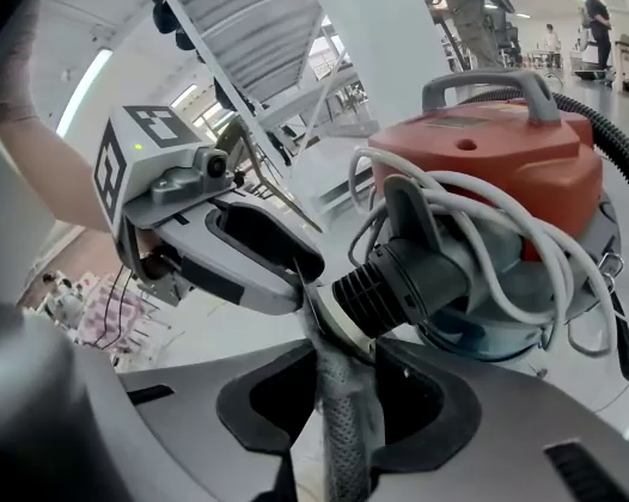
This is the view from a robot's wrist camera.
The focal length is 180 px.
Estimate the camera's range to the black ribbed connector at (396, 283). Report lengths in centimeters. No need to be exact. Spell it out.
nine centimetres

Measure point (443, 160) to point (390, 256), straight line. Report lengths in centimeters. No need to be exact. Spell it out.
six centimetres

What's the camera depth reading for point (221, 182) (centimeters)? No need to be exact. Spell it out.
fifteen centimetres

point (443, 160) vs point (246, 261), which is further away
point (246, 261)

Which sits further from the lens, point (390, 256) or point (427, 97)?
point (427, 97)

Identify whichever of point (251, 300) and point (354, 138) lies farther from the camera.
point (354, 138)

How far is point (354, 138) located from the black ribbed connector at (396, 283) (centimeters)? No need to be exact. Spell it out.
one hundred fifty-eight centimetres

